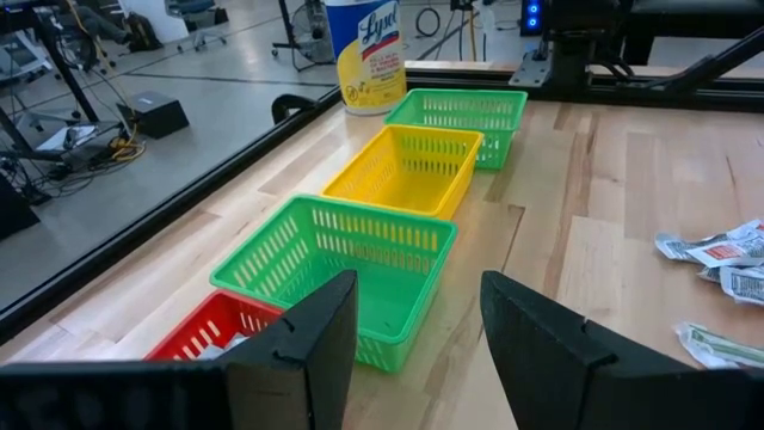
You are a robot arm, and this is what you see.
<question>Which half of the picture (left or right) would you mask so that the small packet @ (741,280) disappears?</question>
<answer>right</answer>
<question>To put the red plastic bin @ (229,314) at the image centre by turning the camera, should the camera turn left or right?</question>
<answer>left</answer>
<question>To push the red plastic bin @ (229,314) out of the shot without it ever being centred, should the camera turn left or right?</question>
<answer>right</answer>
